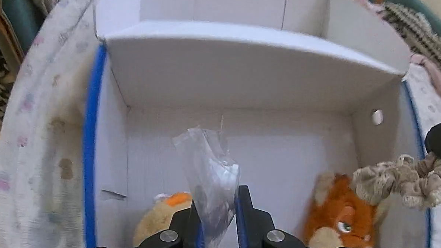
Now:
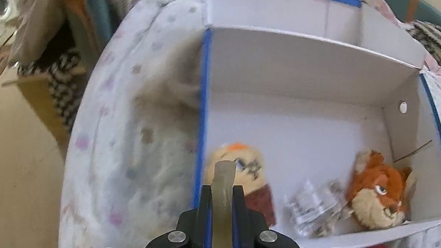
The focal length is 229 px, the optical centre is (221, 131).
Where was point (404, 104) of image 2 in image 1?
[379, 113]
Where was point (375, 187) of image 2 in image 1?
[337, 225]
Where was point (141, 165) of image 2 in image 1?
[62, 206]
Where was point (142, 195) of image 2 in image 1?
[67, 241]
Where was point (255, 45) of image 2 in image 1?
[173, 57]
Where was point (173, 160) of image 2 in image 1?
hidden
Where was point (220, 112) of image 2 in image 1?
[142, 138]
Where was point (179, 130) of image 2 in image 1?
hidden
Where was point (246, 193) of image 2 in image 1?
out of view
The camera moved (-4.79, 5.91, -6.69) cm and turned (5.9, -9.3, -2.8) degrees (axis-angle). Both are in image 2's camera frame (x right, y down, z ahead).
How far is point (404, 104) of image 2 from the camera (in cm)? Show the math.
Match in image 1: (379, 113)
Lens distortion: too large to triangulate
Depth ≈ 29.2 cm
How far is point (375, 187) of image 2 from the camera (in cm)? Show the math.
Match in image 1: (337, 225)
Lens distortion: too large to triangulate
Depth ≈ 25.3 cm
